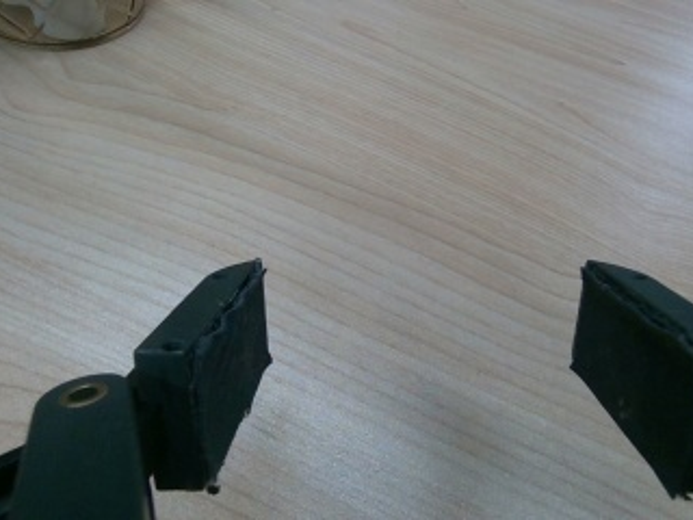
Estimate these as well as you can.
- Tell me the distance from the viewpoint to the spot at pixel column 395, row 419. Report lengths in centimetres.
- ~13.1 centimeters
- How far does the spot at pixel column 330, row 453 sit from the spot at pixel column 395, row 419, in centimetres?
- ~2.0 centimeters
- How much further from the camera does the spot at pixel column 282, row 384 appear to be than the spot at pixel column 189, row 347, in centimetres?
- ~6.6 centimeters
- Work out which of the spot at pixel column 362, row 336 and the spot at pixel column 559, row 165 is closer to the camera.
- the spot at pixel column 362, row 336
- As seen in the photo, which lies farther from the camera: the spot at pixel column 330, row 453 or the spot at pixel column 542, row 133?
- the spot at pixel column 542, row 133
